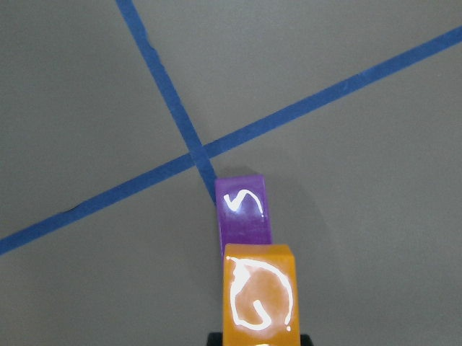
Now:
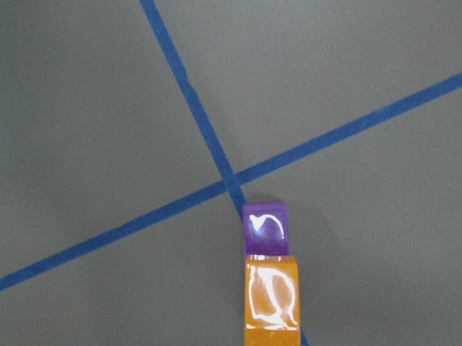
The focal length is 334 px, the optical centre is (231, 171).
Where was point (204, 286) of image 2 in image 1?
[170, 274]
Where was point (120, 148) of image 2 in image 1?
[69, 117]
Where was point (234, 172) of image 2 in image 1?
[203, 144]
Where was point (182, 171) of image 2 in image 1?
[142, 144]
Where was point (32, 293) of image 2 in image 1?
out of view
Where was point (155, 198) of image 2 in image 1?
[112, 175]
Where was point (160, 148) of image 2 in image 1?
[116, 117]
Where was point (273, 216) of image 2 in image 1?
[250, 192]
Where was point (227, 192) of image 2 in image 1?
[194, 167]
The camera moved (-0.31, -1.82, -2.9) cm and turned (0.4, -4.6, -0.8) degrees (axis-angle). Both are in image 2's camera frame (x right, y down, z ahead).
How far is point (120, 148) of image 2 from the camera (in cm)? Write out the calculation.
Match in image 1: (69, 117)
Lens distortion: small
Without the rotation = (69, 117) rotated by (-0.4, 4.6, 0.8) degrees = (102, 119)
Parallax in y = 119 − 148 = -29 px
Pixels from centre = 119 − 171 = -52 px
Depth = (focal length × move down − pixels from centre × move ahead) ÷ parallax = (334 × (-1.82) − (-52) × (-2.9)) ÷ (-29) = (-607.88 − 150.8) ÷ (-29) = -758.68 ÷ (-29) = 26.2 cm
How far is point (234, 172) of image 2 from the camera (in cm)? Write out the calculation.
Match in image 1: (203, 144)
Lens distortion: small
Without the rotation = (203, 144) rotated by (-0.4, 4.6, 0.8) degrees = (230, 146)
Parallax in y = 146 − 172 = -26 px
Pixels from centre = 146 − 171 = -25 px
Depth = (focal length × move down − pixels from centre × move ahead) ÷ parallax = (334 × (-1.82) − (-25) × (-2.9)) ÷ (-26) = (-607.88 − 72.5) ÷ (-26) = -680.38 ÷ (-26) = 26.2 cm
